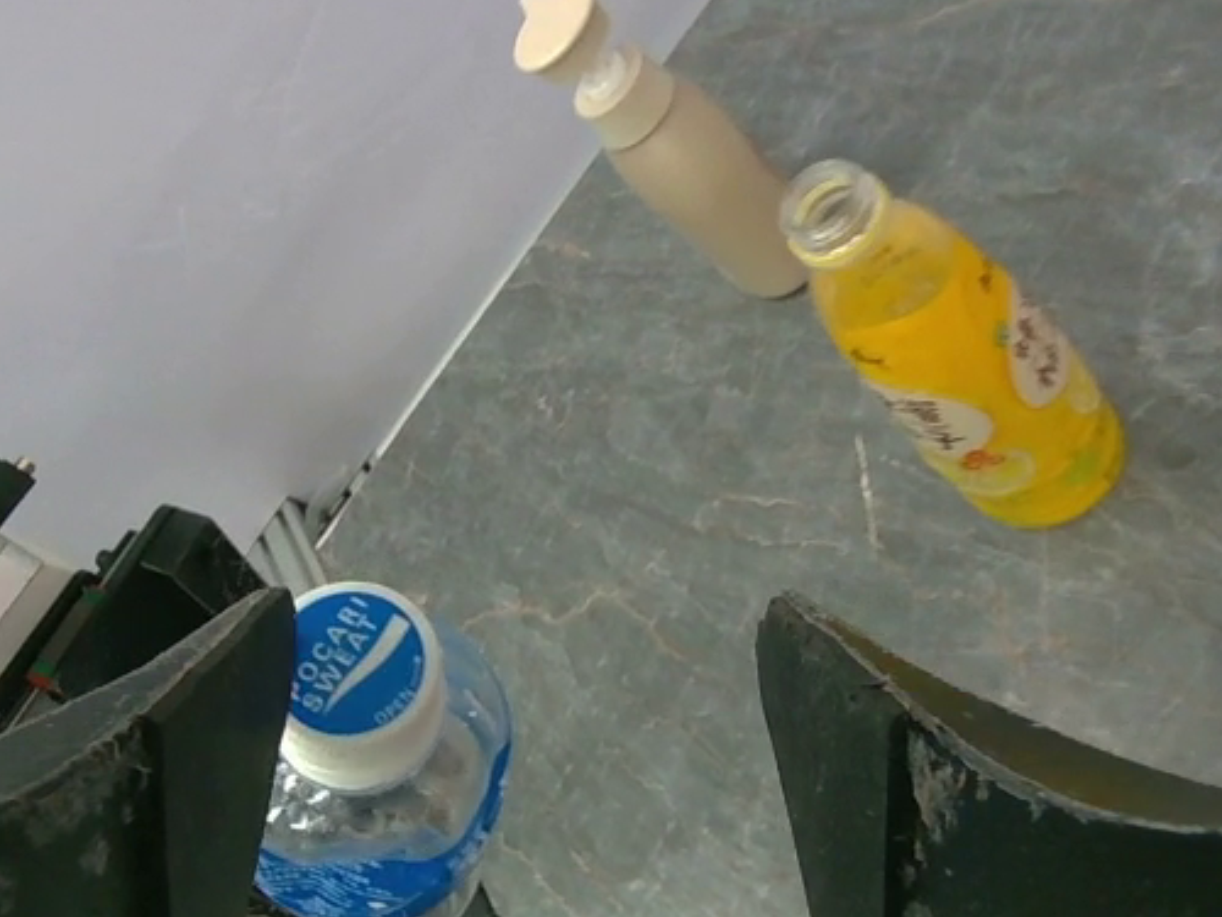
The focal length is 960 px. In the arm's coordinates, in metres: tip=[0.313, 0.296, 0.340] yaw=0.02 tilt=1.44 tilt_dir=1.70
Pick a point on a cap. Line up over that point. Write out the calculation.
Cap: at (365, 717)
Spot straight below the gripper: (1084, 857)
Error right in the picture ≈ -0.025 m
Error up in the picture ≈ -0.013 m, ignoring height (the point only appears above the landing spot because of the viewpoint)
Picture right, in the arm's axes = (cos(yaw), sin(yaw)) = (cos(0.02), sin(0.02)) = (1.000, 0.020)
Picture up, in the arm's axes = (-sin(yaw), cos(yaw)) = (-0.020, 1.000)
Move = error right · picture right + error up · picture up = -0.025 · (1.000, 0.020) + (-0.013) · (-0.020, 1.000) = (-0.025, -0.013) m
Goal = tip + move = (0.313, 0.296) + (-0.025, -0.013) = (0.288, 0.283) m
Distance to move = √((-0.025)² + (-0.013)²) = 0.028 m
Lined up before moving (within 0.02 m)? 0.028 ≥ 0.02, so no
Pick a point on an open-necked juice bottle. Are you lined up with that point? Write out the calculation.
Open-necked juice bottle: at (1000, 409)
Spot straight below the gripper: (1084, 857)
Error right in the picture ≈ 0.038 m, ignoring height (the point only appears left of the landing spot because of the viewpoint)
Error up in the picture ≈ 0.132 m
Picture right, in the arm's axes = (cos(yaw), sin(yaw)) = (cos(0.02), sin(0.02)) = (1.000, 0.020)
Picture up, in the arm's axes = (-sin(yaw), cos(yaw)) = (-0.020, 1.000)
Move = error right · picture right + error up · picture up = 0.038 · (1.000, 0.020) + 0.132 · (-0.020, 1.000) = (0.035, 0.133) m
Goal = tip + move = (0.313, 0.296) + (0.035, 0.133) = (0.348, 0.429) m
Distance to move = √(0.035² + 0.133²) = 0.138 m
Lined up (within 0.02 m)? 0.138 ≥ 0.02, so no
